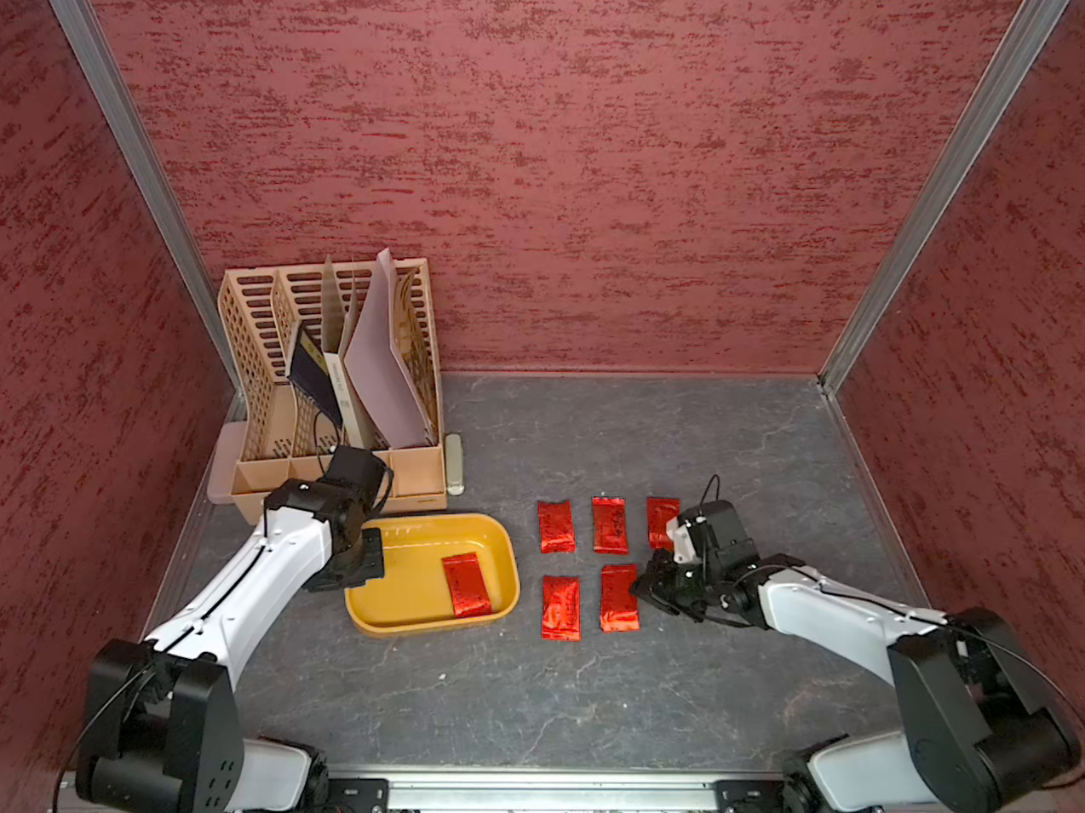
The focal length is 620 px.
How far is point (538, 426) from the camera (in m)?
1.159
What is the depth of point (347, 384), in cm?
87.6
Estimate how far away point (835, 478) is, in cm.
108.7
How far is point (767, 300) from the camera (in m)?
1.137
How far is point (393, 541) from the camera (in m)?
0.926
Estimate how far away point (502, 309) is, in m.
1.145
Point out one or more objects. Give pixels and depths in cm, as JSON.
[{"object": "beige desk file organizer", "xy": [330, 360], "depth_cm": 84.1}, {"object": "brown cardboard sheet", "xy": [331, 298], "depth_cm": 101.3}, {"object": "dark blue booklet", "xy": [307, 373], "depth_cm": 99.9}]
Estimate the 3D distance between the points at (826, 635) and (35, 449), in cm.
88.6
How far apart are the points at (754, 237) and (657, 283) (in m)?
0.172
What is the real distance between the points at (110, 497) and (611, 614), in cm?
73.0
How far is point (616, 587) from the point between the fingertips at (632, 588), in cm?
2.5
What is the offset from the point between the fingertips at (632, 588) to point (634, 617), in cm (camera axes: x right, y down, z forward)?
-0.2, 3.6, -2.5
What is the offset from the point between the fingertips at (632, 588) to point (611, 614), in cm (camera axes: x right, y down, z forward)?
-3.3, 3.3, -1.8
